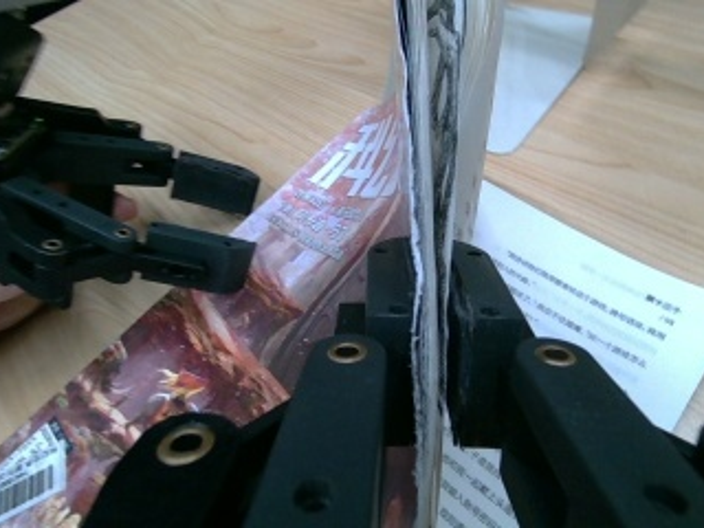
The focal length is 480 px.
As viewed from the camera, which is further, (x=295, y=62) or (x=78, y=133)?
(x=295, y=62)

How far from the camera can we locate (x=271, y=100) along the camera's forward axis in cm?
30.9

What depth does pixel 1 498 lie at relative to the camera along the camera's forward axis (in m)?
0.187

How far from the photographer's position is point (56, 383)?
0.719 feet

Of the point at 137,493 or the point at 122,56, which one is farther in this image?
the point at 122,56

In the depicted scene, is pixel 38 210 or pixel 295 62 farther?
pixel 295 62

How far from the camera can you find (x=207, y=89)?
0.333 meters

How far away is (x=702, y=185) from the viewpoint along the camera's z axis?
0.663 ft

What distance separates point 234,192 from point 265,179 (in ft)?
0.097

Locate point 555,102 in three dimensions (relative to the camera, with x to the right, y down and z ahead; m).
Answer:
(0.111, -0.088, 0.253)

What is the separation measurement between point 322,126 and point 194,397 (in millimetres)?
166

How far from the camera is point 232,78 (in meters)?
0.336

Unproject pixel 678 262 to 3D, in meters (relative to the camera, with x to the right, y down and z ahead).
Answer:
(0.132, 0.000, 0.184)

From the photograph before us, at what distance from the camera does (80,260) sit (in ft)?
0.563

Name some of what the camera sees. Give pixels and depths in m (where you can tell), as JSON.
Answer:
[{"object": "printed white sheet", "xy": [601, 320], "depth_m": 0.178}, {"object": "magazine", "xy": [432, 100]}]

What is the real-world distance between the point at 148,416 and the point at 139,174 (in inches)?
4.28

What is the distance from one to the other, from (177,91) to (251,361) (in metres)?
0.228

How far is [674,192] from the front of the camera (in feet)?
0.668
